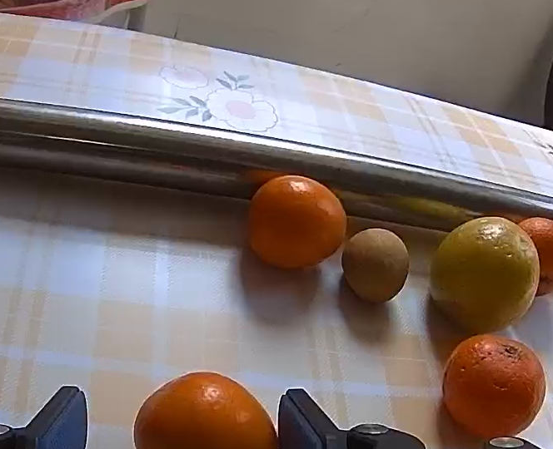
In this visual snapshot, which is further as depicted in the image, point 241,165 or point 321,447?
point 241,165

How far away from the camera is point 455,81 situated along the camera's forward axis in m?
1.520

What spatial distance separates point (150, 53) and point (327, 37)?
113.2 cm

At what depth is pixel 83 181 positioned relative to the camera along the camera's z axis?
0.246 m

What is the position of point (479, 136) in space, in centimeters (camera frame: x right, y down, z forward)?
(13.6, -5.9, 39.8)

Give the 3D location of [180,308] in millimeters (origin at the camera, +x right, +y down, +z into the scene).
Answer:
(-33, 30, 215)

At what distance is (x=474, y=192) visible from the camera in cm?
28.3

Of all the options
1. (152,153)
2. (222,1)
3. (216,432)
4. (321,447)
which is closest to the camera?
(321,447)

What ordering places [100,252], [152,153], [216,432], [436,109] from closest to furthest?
[216,432] → [100,252] → [152,153] → [436,109]

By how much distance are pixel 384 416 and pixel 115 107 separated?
0.189 metres

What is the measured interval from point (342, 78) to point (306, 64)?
108.7 centimetres

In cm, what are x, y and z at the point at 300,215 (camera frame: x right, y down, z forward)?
(0.9, -0.3, 23.0)

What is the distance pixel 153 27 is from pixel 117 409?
1258 millimetres

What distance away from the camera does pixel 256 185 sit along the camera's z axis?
25.6 cm

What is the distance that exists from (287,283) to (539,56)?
1.486 meters

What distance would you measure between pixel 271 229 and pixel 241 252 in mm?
21

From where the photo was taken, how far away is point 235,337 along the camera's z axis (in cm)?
21.4

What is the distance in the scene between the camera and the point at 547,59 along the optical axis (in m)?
1.485

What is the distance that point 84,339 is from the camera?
0.193 meters

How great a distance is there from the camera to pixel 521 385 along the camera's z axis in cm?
20.1

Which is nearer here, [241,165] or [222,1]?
[241,165]

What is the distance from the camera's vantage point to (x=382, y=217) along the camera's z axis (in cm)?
27.5

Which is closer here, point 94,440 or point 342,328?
point 94,440
